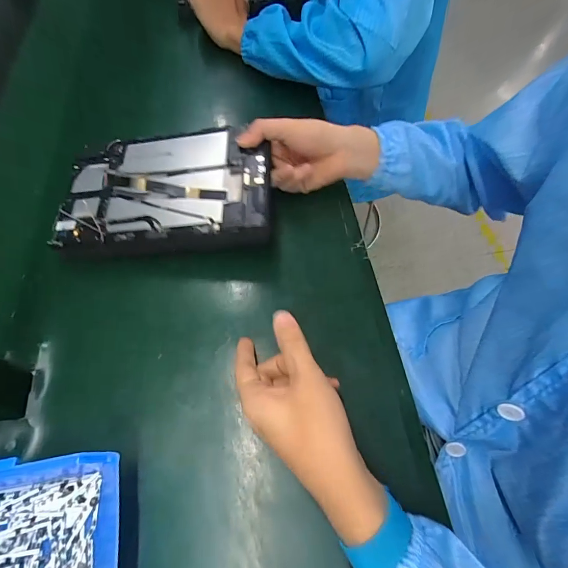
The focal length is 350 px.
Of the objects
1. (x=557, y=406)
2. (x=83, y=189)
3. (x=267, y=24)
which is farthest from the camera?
(x=267, y=24)

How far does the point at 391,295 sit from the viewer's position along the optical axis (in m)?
1.303

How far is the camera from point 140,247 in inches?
15.08

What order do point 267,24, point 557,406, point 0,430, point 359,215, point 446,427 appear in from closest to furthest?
point 557,406 < point 0,430 < point 446,427 < point 267,24 < point 359,215

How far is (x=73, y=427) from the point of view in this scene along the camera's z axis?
321mm

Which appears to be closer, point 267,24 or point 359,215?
point 267,24

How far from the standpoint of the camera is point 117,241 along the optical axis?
1.234 feet

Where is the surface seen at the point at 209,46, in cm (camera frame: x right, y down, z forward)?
(-13.3, -42.4, 62.6)

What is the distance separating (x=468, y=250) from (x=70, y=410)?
126.5 cm

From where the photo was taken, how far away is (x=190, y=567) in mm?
269

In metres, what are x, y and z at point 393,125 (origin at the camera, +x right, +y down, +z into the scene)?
(0.131, -0.188, 0.417)

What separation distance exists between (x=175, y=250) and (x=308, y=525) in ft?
0.956

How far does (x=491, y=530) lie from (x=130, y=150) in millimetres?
590

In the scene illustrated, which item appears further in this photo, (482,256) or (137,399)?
(482,256)

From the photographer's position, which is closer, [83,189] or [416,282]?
[83,189]

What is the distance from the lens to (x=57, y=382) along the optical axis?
34.0 cm

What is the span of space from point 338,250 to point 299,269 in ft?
0.181

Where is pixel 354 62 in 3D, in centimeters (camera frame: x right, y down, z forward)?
(8.9, -27.9, 44.4)

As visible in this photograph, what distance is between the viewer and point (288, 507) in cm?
28.9

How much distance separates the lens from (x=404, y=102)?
2.289 feet

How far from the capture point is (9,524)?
27.7 cm

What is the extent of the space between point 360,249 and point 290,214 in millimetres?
97

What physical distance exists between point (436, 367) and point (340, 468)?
0.854ft
